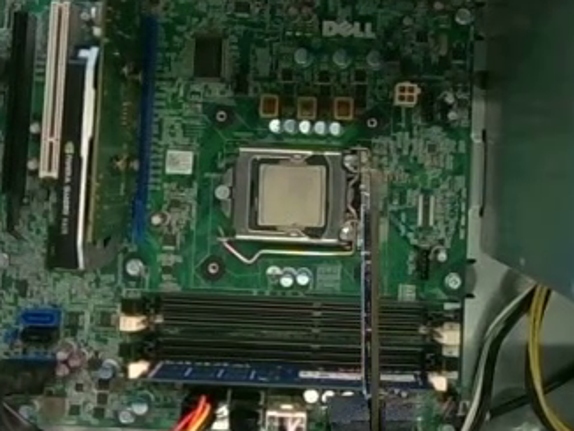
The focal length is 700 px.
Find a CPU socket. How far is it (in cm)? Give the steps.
Position in the image: (287, 192)
Opposite edges: (232, 193), (348, 199)
Apparent size = √((348 - 232)² + (199 - 193)²) = 116 px
Physical size ≈ 5.6 cm
Depth = focal length × physical size / apparent size = 700 × 5.6 / 116 = 33.8 cm
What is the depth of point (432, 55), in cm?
35.0
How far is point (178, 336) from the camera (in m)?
0.336
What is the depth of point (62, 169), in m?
0.275
